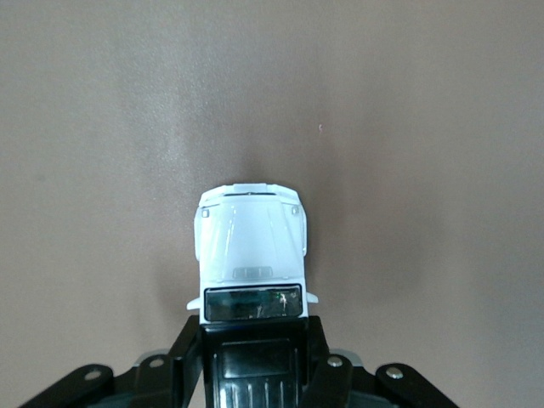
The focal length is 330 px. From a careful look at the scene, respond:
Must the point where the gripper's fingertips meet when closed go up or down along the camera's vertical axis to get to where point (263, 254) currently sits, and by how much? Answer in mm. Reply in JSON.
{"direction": "up", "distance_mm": 43}

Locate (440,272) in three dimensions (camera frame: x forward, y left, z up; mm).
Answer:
(176, -89, -35)

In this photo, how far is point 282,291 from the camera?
0.132 meters

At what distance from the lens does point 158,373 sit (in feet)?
0.353

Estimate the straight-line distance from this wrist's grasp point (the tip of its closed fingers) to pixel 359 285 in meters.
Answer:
0.060

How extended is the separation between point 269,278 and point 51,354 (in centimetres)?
12.9

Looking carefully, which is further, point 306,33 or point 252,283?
point 306,33

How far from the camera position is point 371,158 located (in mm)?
164

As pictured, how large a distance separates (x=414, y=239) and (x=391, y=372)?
0.275 ft

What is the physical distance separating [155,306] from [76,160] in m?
0.082

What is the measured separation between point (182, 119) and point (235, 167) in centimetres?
3.4

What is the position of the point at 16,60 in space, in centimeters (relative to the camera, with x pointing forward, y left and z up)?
(14.8, 11.7, 6.6)

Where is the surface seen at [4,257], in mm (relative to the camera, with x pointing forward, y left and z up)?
(161, 133, -25)

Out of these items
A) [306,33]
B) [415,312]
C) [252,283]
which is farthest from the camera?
[415,312]

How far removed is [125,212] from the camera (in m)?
0.161

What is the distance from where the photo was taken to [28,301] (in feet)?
0.542

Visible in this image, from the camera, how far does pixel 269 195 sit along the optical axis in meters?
0.140

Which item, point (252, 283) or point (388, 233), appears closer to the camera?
point (252, 283)

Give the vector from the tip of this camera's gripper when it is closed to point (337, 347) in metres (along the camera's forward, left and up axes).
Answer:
(0.016, -0.045, -0.014)

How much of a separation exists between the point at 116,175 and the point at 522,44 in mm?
207

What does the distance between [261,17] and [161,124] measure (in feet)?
0.223

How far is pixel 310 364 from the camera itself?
122 millimetres

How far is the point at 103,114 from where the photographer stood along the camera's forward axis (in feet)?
0.504

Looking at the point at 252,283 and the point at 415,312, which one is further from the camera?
the point at 415,312

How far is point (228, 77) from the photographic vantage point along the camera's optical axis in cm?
15.4

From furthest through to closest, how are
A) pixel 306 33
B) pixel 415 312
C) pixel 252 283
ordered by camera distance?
pixel 415 312
pixel 306 33
pixel 252 283

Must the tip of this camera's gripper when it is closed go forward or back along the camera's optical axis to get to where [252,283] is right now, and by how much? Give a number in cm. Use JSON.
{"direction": "back", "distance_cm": 3.2}
